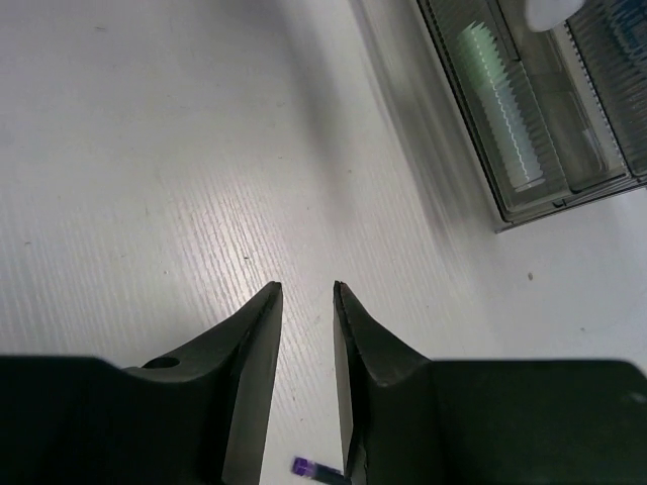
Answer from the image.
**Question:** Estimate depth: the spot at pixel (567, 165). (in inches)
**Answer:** 10.2

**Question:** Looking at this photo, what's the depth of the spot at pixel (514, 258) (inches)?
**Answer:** 13.4

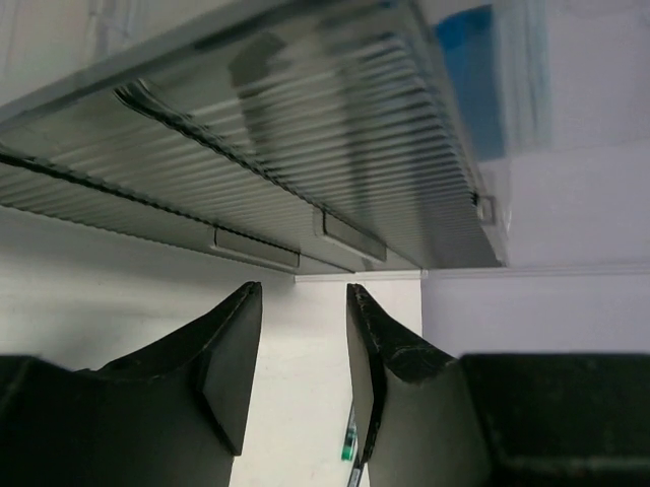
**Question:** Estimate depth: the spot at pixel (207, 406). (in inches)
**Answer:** 3.0

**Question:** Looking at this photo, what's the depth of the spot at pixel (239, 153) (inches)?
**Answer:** 4.0

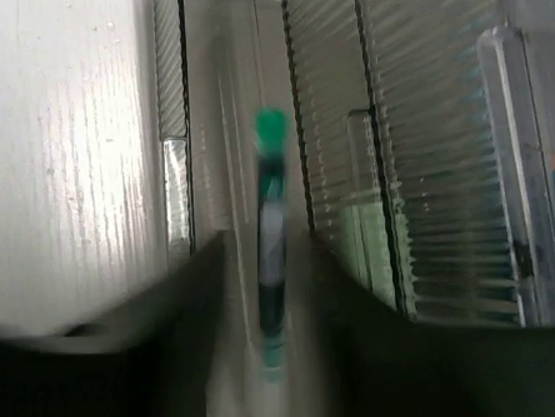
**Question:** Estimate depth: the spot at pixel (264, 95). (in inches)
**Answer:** 9.5

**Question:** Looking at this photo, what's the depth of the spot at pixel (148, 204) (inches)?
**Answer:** 8.7

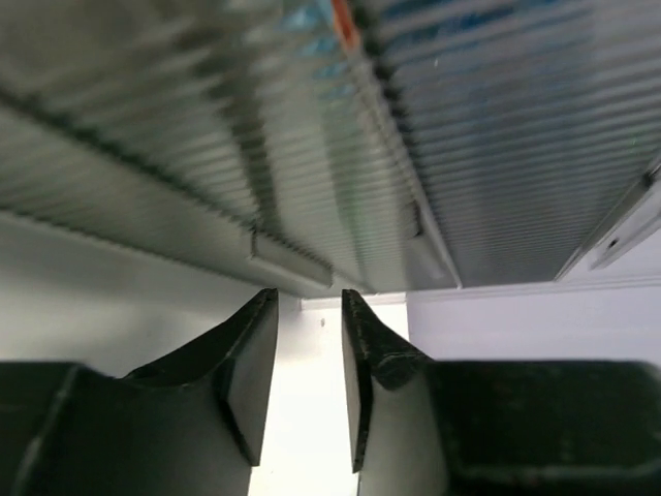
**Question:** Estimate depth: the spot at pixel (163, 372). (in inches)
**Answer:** 2.8

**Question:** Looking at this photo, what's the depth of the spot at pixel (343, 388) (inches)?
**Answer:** 13.9

